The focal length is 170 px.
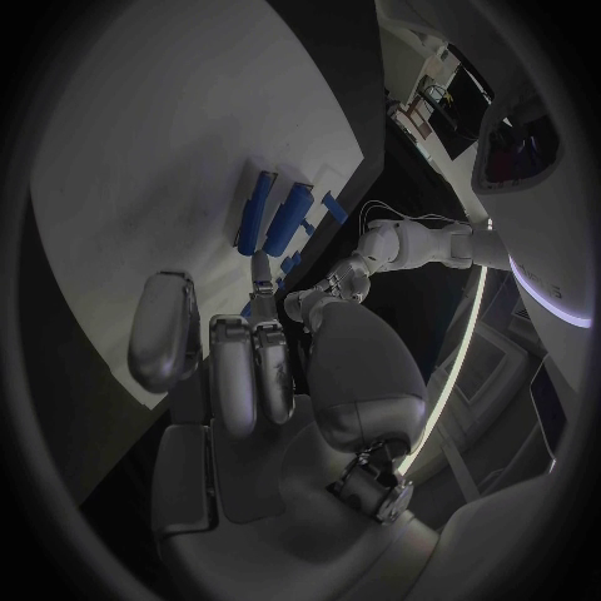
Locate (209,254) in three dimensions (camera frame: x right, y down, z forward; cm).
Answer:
(-7.6, -3.1, 13.4)

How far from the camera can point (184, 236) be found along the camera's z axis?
0.318 ft

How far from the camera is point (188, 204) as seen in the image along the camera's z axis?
8.4 cm

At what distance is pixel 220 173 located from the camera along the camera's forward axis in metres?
0.089

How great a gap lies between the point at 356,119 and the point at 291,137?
0.116 meters

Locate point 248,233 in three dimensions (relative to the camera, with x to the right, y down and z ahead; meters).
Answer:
(-0.037, -0.041, 0.123)

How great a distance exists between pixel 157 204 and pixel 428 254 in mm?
612

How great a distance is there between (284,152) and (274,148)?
14mm

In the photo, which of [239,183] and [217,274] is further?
[217,274]

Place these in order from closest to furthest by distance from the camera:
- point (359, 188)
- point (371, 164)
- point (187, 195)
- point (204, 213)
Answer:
point (187, 195), point (204, 213), point (371, 164), point (359, 188)

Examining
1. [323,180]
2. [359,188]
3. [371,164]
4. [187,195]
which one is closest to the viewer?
[187,195]

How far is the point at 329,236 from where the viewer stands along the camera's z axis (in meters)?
0.633

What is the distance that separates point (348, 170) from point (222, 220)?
252 mm

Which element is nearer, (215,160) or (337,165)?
(215,160)

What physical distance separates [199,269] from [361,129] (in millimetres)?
251

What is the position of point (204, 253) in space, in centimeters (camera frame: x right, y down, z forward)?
(-7.7, -3.1, 12.7)

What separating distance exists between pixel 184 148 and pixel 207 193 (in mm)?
32

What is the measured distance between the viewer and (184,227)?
9.2 centimetres

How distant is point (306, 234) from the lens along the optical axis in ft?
1.078

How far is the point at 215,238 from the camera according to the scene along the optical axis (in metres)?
0.128

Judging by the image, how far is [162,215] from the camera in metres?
0.072

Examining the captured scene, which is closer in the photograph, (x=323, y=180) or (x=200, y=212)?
(x=200, y=212)

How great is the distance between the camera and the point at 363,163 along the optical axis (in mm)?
302
